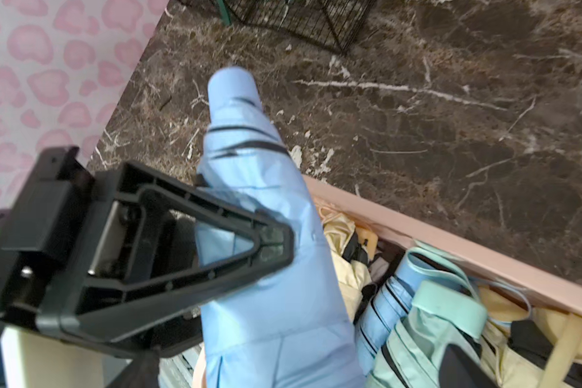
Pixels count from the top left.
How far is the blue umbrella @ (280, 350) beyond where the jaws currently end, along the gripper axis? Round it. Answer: approximately 2 cm
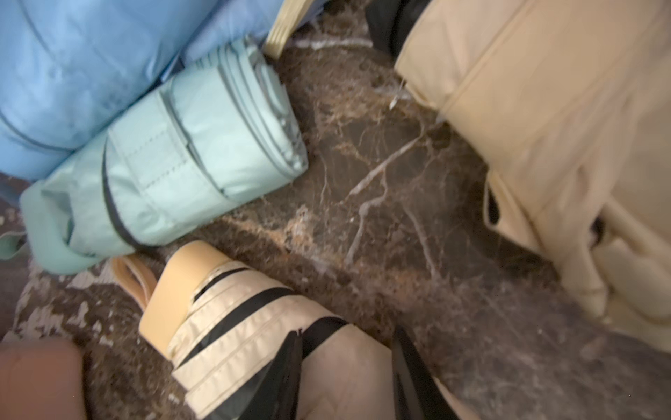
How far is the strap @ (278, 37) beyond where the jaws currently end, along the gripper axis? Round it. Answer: approximately 7 cm
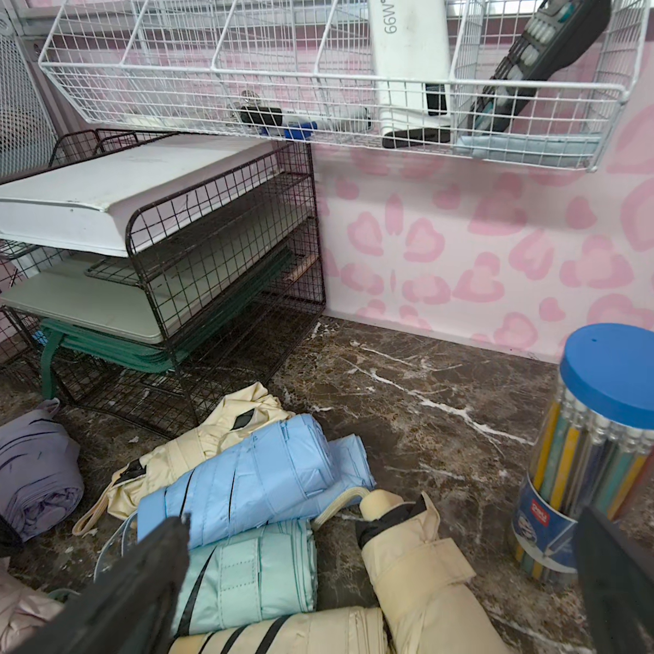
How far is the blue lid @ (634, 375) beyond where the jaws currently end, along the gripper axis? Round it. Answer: approximately 10 cm
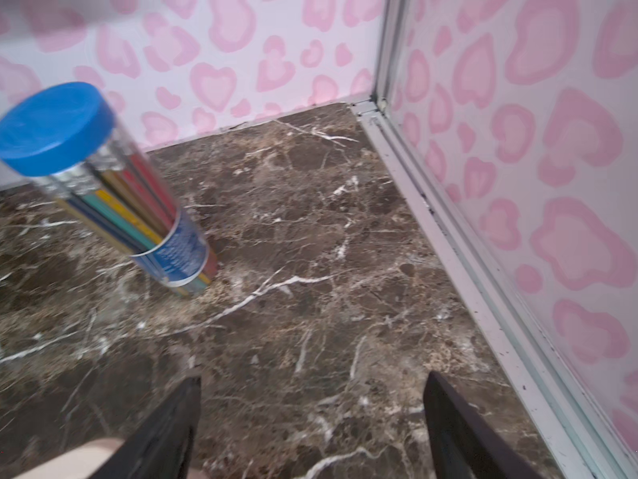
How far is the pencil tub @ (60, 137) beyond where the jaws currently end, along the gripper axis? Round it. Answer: approximately 10 cm
